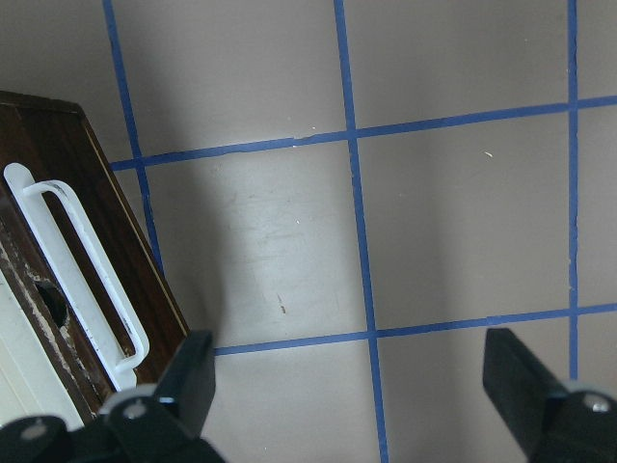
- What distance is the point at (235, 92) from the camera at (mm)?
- 486 mm
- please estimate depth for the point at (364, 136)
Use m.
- 0.496 m
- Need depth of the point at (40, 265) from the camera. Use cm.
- 33.8 cm
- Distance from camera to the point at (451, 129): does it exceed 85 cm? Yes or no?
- no
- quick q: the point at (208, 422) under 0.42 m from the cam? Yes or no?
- no
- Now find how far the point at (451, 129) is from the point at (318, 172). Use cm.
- 15.3 cm
